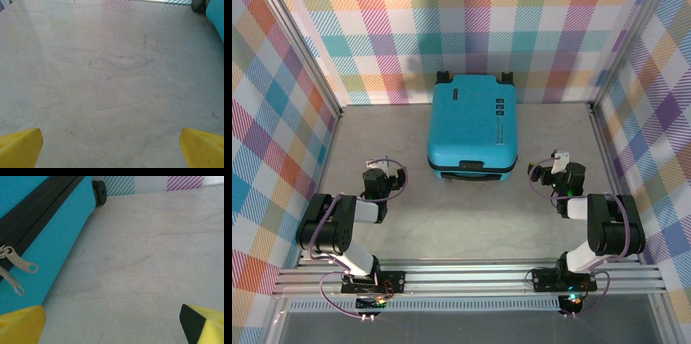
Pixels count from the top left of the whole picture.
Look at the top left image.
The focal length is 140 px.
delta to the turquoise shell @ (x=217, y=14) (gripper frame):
Right: 7.6 inches / up: 3.1 inches / forward: 8.1 inches.
